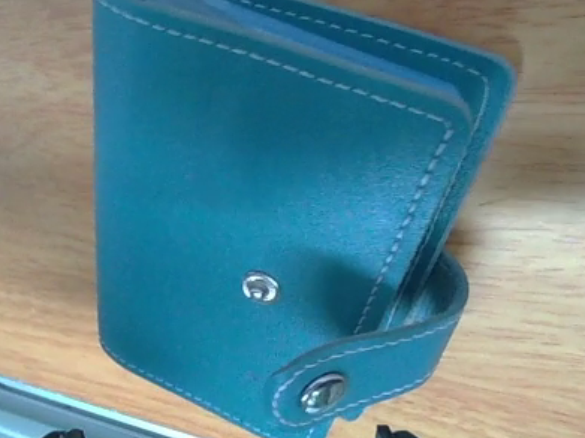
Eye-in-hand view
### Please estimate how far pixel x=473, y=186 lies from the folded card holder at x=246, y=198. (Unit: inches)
2 inches

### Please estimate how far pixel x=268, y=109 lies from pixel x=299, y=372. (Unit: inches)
2 inches

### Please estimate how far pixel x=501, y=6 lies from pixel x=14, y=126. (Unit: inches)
5 inches

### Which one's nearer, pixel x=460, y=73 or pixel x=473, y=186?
pixel x=460, y=73

